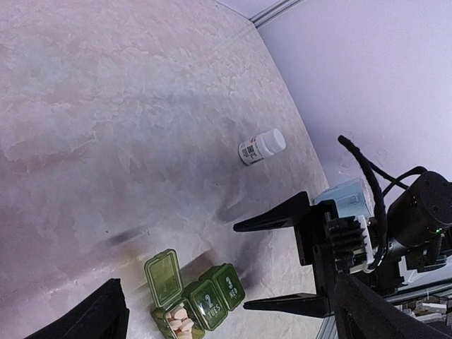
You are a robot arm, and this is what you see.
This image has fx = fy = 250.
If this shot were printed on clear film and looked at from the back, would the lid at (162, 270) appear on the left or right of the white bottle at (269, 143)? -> right
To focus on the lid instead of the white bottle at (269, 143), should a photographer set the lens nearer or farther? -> nearer
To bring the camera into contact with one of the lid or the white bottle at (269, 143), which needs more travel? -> the white bottle
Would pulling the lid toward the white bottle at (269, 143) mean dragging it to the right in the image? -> yes
